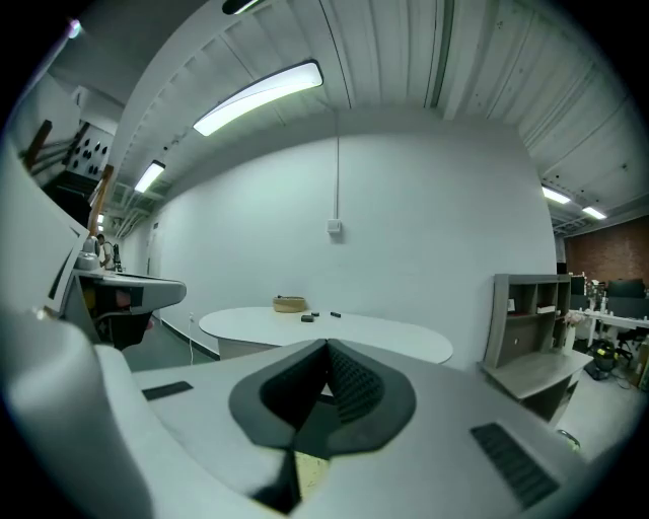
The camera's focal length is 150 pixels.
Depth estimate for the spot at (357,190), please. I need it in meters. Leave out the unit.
1.05
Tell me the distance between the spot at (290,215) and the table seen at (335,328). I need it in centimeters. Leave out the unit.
90
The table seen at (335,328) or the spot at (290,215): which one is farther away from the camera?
spot at (290,215)
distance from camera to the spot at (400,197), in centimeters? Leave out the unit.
96
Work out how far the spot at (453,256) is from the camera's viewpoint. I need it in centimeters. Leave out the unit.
83
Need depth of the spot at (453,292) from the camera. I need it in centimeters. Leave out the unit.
81
